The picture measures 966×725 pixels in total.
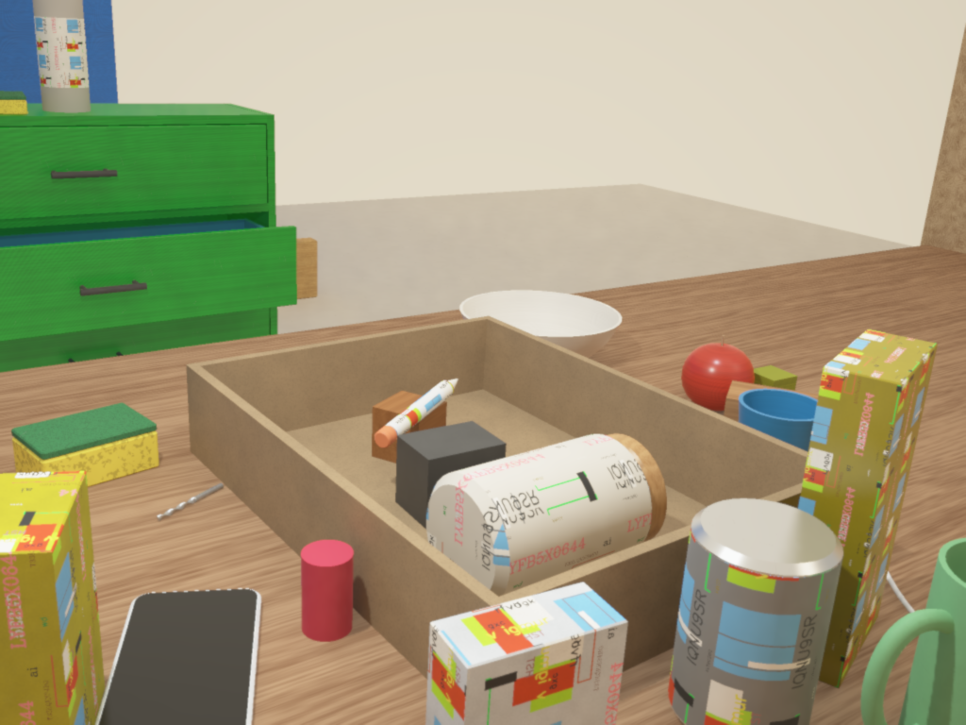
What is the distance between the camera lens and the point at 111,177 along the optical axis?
164.6 cm

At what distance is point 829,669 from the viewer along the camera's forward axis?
0.546m

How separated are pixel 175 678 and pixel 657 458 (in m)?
0.411

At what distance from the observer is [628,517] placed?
0.615 metres

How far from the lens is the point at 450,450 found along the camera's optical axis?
68.5 centimetres

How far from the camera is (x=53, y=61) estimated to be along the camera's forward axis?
5.263ft

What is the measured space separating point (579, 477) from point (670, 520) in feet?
0.482

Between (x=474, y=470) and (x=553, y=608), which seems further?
(x=474, y=470)

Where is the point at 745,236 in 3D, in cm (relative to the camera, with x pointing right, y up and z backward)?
(141.7, 67.9, -525.4)

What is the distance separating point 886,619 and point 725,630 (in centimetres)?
20.0

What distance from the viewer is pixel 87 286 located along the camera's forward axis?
1.552 meters

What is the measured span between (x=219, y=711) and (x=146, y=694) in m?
0.041

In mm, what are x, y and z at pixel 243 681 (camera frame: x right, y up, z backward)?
(-126, -167, -512)

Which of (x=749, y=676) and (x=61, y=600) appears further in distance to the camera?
(x=749, y=676)

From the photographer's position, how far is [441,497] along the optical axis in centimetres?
59.6

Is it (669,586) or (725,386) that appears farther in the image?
(725,386)

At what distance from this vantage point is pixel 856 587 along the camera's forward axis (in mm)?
526
